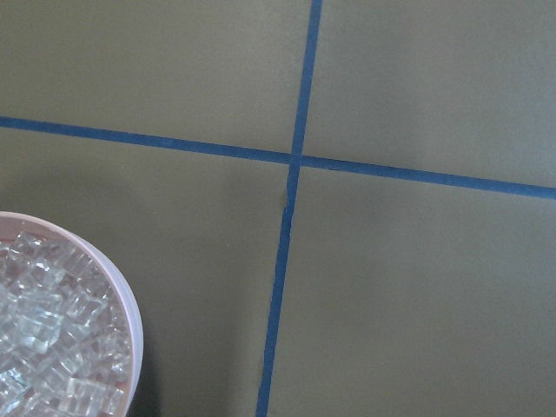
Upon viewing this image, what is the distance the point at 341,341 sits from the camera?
36.1 cm

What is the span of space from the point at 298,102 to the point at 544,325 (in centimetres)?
30.2

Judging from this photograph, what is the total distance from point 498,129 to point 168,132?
30.9 centimetres

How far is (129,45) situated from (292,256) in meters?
0.255

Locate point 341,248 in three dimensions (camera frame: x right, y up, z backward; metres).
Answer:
(0.058, -0.037, -0.368)

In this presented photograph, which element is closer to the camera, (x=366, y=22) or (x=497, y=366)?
(x=497, y=366)

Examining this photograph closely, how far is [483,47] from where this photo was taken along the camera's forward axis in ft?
1.251

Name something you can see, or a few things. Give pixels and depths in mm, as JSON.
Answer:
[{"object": "ice", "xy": [48, 338], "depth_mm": 304}]

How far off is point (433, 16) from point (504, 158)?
151mm

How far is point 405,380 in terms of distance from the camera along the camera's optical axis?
0.358 m

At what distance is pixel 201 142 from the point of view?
0.377 meters

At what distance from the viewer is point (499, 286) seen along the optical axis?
36.3cm

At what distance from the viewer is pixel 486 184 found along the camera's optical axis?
0.371 metres

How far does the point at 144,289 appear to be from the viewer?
367mm

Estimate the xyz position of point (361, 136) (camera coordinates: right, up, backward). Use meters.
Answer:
(0.077, 0.066, -0.376)

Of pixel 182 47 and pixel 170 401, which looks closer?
pixel 170 401

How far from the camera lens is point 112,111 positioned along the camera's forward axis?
0.381 meters
